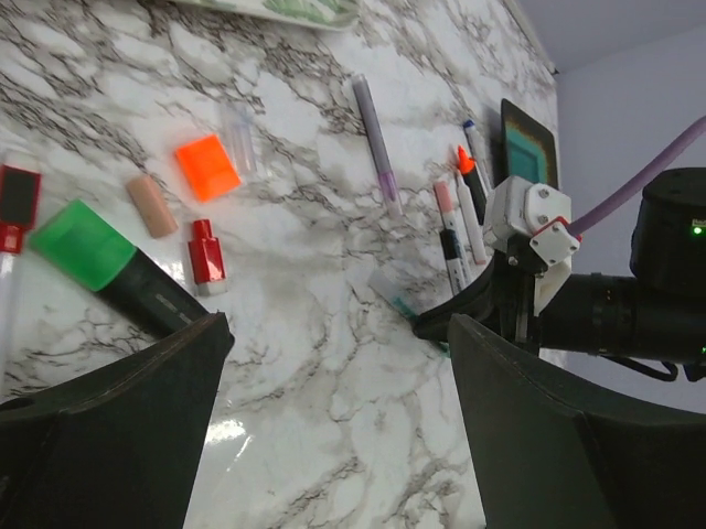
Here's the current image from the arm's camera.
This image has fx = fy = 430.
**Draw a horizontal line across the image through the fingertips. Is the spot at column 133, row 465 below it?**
yes

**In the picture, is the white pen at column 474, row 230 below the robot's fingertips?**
no

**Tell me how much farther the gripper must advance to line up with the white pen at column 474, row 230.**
26.5 cm

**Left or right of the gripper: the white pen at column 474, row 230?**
right

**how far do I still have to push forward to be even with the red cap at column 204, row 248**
7.4 cm

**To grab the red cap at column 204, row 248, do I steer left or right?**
left

